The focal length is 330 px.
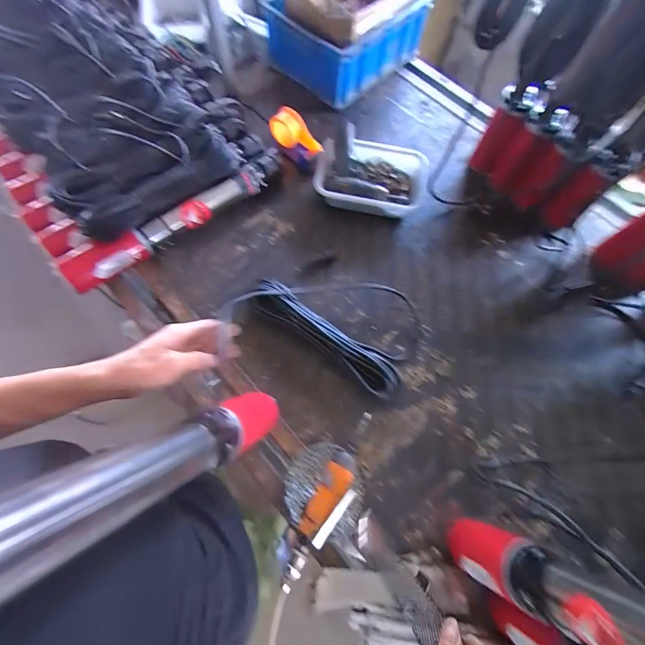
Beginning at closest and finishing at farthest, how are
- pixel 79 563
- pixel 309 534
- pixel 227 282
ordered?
pixel 79 563
pixel 309 534
pixel 227 282

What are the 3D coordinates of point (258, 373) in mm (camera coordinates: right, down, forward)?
(-124, 99, 629)

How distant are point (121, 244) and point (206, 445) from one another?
1.603ft

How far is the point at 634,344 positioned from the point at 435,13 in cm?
223.7

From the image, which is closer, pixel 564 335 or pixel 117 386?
pixel 117 386

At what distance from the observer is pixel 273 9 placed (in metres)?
0.884

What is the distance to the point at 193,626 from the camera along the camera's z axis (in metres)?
0.308

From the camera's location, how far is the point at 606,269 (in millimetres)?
758

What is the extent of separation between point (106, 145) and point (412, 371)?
0.792 meters

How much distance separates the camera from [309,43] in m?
0.868

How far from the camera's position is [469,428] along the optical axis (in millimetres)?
633

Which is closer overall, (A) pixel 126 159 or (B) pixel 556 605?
(B) pixel 556 605

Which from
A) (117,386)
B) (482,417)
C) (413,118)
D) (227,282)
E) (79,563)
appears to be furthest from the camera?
(413,118)

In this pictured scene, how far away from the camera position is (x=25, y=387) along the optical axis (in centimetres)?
32.4

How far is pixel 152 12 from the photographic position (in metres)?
1.004

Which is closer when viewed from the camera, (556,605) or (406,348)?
(556,605)

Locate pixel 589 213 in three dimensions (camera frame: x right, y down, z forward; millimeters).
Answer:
(641, -261, 798)

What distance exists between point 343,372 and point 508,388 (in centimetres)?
33.9

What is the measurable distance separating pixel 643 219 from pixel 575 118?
25.6 centimetres

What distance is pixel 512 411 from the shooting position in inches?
25.51

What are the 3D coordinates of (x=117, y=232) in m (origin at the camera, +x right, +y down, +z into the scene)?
(-0.404, -0.176, 0.639)

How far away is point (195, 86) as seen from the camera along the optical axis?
0.848 meters

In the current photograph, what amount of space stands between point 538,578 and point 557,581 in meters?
0.028
